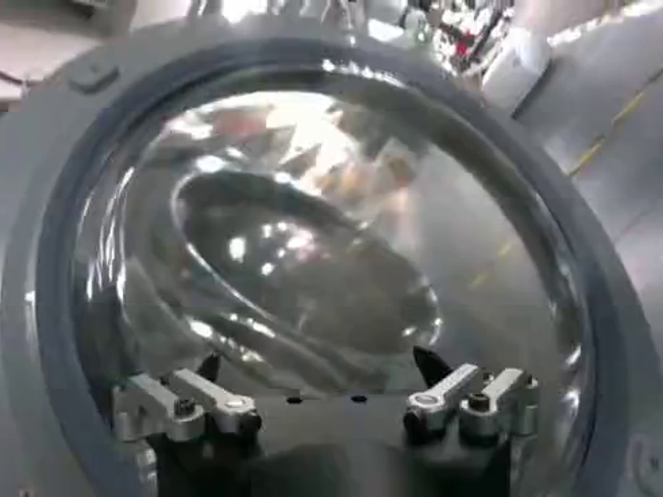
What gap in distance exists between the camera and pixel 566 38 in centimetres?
284.4

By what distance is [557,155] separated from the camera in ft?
5.805

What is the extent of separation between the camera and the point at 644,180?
1.138 metres

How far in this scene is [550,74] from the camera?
2665 mm

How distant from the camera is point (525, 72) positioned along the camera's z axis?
8.398ft

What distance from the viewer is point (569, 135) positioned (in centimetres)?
178.5

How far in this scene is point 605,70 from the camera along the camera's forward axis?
6.121 ft

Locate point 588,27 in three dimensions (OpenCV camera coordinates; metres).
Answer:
(1.389, -1.201, 2.526)

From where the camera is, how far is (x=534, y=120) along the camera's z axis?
2385mm

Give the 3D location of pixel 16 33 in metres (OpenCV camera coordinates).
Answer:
(-2.209, -1.512, 2.975)

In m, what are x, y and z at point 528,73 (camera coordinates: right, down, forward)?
(1.090, -0.973, 2.561)

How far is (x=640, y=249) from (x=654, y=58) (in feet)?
2.963

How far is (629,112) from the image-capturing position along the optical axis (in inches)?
56.47
